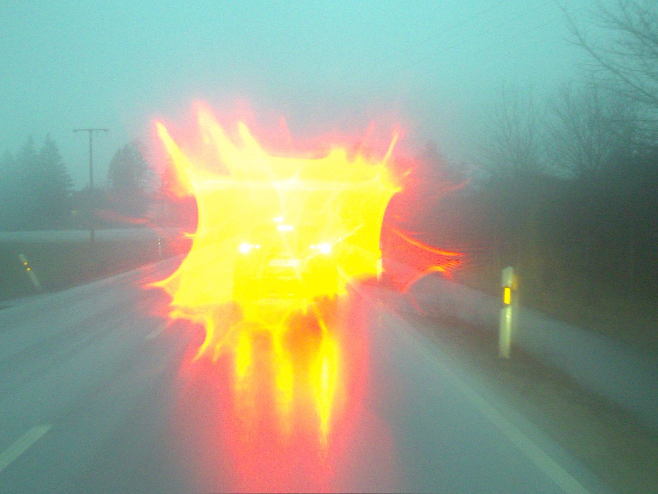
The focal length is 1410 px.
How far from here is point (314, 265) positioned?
73.7ft

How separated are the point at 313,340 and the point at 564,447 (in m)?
13.0

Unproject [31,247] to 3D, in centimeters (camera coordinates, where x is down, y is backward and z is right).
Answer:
(1, -3495, -740)

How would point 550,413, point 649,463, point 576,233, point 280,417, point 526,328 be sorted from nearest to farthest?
point 649,463, point 550,413, point 526,328, point 280,417, point 576,233

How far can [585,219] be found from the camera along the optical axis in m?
38.4

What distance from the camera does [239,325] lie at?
885 inches

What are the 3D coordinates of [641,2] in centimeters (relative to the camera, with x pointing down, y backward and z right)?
(-551, -3202, 709)

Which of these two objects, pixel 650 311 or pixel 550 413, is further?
pixel 650 311

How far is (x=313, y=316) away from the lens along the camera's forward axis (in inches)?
885

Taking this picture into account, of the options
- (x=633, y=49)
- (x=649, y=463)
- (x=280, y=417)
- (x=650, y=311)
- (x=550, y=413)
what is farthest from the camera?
(x=633, y=49)

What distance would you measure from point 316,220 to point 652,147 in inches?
393

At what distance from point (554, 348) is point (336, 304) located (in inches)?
262

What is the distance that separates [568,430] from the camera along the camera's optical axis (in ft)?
36.5

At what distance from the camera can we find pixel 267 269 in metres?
22.5

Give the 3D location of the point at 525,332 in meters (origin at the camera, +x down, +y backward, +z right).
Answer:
(0.98, -16.38, 2.28)

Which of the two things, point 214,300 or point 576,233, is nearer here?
point 214,300

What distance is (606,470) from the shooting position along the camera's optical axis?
9368 mm

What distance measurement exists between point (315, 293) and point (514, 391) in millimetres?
9151

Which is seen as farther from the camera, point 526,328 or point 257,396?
point 257,396

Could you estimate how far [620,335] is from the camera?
22820mm

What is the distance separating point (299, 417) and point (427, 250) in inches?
589

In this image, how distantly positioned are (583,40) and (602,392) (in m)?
18.6

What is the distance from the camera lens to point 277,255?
22433 mm
